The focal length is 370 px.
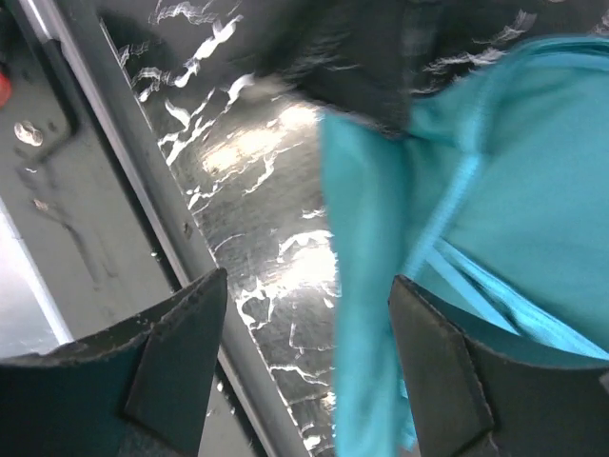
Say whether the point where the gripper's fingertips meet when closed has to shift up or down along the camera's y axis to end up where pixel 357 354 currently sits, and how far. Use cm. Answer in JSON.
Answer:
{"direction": "down", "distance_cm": 4.9}

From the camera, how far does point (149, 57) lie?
25.1 cm

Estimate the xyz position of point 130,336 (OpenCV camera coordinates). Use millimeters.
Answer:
(-40, 23, 83)

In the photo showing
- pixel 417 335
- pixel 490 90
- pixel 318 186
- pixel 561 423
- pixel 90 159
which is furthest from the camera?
pixel 90 159

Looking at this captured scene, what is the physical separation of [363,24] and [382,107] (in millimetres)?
42

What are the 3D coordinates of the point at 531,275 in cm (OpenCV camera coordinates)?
(12.5, 2.4, 20.7)

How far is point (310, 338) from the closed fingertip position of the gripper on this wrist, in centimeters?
11.7

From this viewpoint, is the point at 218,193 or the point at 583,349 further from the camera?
the point at 218,193

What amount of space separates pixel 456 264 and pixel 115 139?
25.0 centimetres

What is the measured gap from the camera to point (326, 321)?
0.248 metres

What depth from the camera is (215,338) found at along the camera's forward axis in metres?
0.133

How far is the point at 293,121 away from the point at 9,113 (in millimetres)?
230

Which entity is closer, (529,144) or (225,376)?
(529,144)

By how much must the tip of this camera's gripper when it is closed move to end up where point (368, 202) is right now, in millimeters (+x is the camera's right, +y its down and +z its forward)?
(33, -35, 45)

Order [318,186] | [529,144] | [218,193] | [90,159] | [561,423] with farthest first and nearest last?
[90,159] → [218,193] → [318,186] → [529,144] → [561,423]

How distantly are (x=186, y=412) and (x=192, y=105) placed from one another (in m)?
0.203

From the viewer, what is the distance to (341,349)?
21.4 centimetres

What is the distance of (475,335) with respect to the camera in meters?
0.083

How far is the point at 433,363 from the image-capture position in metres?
0.097

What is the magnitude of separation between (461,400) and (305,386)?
0.653 ft

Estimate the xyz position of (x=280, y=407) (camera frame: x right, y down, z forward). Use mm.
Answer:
(-21, 127, 271)

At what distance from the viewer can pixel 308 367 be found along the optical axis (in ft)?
0.845

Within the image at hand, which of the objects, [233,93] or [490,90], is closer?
[490,90]

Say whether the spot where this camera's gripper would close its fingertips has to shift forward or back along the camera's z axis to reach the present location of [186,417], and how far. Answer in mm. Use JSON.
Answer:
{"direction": "back", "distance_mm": 46}

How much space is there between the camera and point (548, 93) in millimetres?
190

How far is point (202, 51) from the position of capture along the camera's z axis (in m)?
0.240

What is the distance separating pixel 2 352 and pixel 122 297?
0.161 metres
